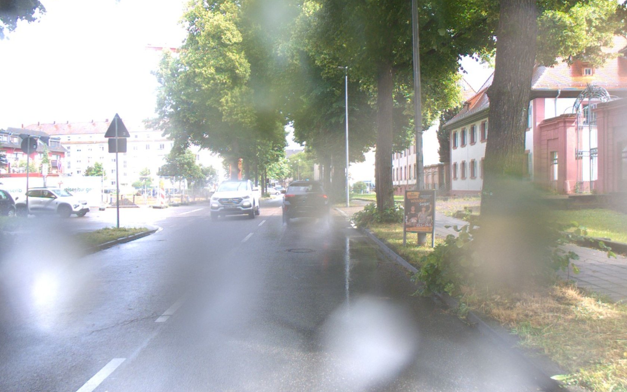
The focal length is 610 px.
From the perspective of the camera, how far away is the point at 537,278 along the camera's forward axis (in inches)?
296

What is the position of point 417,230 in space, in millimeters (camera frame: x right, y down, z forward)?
(2287, 712, 13228)

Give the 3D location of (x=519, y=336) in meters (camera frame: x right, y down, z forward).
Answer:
(1.88, 1.22, 5.52)

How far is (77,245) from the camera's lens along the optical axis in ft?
47.7

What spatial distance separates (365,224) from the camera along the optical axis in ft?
64.3

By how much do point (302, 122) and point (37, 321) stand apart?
53.3 meters

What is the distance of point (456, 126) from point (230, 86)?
26.0m

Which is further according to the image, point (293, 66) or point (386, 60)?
point (293, 66)

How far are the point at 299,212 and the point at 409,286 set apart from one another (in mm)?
12905

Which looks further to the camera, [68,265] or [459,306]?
[68,265]

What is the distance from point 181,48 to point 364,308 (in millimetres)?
44072

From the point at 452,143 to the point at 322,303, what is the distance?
55.1m

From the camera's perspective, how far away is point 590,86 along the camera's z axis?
33116 mm

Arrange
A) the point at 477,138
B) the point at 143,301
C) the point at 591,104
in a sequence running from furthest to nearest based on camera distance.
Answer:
1. the point at 477,138
2. the point at 591,104
3. the point at 143,301

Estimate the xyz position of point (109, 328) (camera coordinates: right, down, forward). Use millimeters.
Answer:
(-2171, 1345, 6514)

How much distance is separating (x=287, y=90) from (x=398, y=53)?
35880 mm

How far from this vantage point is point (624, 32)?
10650 mm

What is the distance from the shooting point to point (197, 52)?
45043 mm

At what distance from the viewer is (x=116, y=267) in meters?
11.6

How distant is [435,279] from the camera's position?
8128 millimetres

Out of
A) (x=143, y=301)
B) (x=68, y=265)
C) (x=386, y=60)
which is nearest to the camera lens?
(x=143, y=301)

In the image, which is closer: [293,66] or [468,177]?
[293,66]

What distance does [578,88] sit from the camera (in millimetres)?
38234
